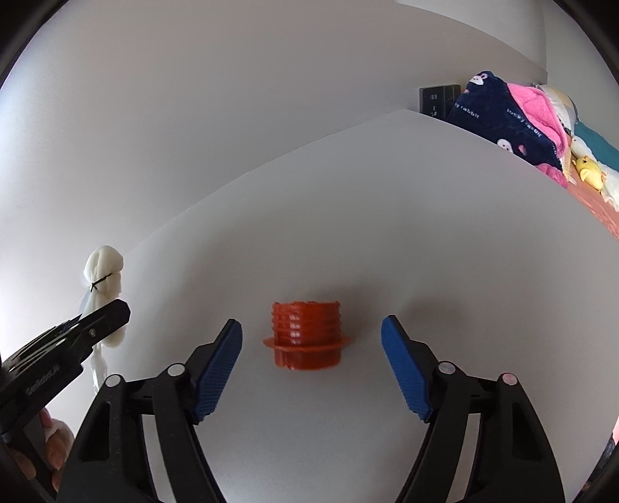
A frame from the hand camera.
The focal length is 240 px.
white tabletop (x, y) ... (425, 232)
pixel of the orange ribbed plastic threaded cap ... (305, 335)
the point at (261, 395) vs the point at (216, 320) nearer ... point at (261, 395)
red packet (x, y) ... No red packet in this image
